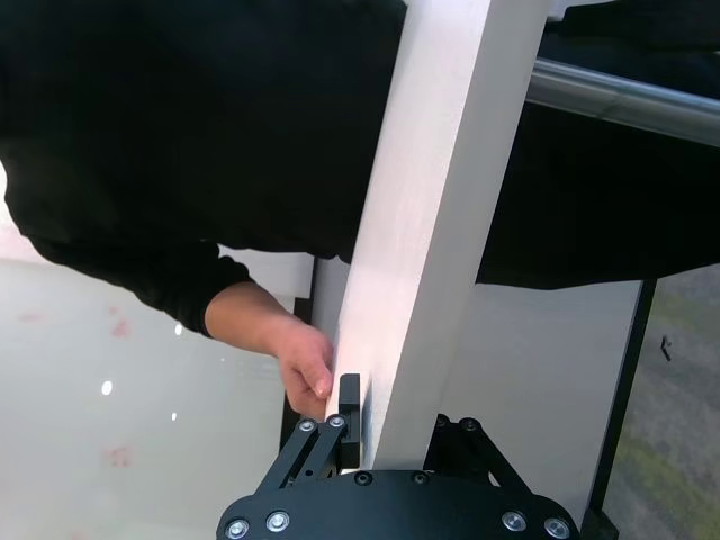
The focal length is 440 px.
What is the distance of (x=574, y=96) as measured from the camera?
0.981ft

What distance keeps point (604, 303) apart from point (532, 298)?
23.2 cm

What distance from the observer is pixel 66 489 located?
1.42m

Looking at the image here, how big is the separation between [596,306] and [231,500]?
1347 millimetres

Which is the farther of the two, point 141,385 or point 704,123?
point 141,385

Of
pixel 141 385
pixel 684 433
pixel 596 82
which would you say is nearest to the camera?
pixel 596 82

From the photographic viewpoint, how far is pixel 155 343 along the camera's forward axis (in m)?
1.35

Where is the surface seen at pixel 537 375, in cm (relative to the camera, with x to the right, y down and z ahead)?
(59.3, 32.7, 142.9)

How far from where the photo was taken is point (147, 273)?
0.62 meters

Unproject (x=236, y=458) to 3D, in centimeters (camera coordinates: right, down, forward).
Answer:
(-38.3, 59.7, 142.6)

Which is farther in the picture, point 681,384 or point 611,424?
point 611,424

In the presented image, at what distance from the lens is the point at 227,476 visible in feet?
4.72

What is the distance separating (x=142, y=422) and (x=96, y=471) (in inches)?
9.23

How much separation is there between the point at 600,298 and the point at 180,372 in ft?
4.39

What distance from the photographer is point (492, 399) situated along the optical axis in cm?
142.4

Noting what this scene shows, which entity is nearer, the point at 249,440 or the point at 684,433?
the point at 684,433

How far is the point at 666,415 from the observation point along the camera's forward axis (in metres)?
1.23

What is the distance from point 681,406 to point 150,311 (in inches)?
60.20

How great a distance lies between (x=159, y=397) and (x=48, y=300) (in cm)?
43.5

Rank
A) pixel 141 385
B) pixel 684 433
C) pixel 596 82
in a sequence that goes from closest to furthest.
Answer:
1. pixel 596 82
2. pixel 684 433
3. pixel 141 385

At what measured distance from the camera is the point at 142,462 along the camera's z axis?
1.42 meters

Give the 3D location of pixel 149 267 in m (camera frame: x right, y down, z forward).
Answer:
(-0.290, -0.011, 0.620)

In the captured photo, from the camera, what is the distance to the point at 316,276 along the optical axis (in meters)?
1.32
